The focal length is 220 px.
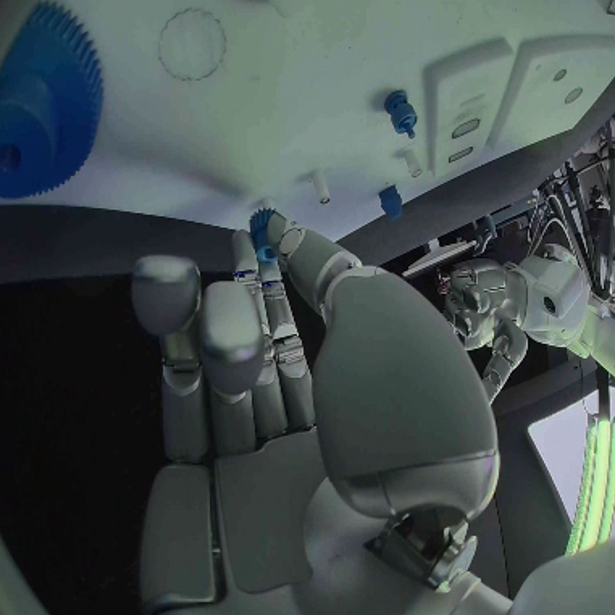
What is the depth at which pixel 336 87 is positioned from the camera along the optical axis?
0.080m

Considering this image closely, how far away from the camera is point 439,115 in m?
0.096

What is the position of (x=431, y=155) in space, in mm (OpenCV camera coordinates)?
(102, -102, 145)

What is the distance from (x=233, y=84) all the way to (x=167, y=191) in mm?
63

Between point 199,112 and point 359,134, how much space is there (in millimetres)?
91

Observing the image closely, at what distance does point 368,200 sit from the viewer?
0.688 feet

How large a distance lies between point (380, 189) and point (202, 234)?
0.167 meters

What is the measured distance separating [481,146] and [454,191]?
0.130 m

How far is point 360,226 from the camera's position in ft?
0.911

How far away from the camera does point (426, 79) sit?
7.9cm

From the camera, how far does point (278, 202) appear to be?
0.160m

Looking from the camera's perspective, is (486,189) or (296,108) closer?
(296,108)

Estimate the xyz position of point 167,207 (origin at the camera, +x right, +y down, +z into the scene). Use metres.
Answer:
(-0.086, -0.048, 0.112)

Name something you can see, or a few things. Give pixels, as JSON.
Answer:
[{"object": "blue gear", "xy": [33, 100]}]

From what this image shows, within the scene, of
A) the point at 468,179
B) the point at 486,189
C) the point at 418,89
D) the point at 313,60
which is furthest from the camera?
the point at 486,189

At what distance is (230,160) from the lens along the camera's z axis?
10.2 centimetres

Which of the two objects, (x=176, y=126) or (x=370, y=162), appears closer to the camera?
(x=176, y=126)

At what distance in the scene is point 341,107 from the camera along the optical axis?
0.092 m
